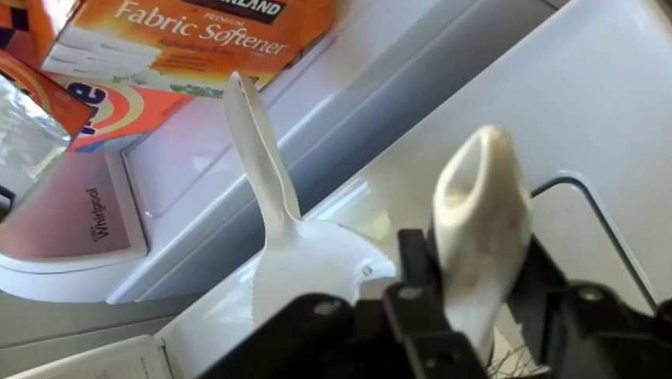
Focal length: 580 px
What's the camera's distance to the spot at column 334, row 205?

Roughly 47.3 cm from the viewpoint.

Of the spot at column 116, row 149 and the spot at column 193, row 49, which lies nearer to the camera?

The spot at column 193, row 49.

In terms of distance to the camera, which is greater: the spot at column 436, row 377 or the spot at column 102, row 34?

The spot at column 102, row 34 lies farther out.

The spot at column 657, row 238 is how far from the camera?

30.8 cm or so.

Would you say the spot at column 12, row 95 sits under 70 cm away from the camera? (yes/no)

yes

